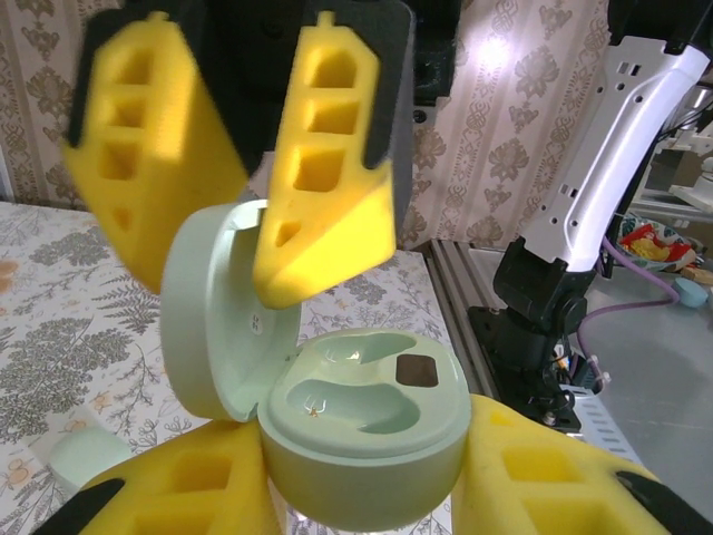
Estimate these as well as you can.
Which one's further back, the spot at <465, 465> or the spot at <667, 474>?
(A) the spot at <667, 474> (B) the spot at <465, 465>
A
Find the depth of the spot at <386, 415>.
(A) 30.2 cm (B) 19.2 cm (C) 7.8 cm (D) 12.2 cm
C
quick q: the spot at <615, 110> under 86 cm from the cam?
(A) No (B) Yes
B
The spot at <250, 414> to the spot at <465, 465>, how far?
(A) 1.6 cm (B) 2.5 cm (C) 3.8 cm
C
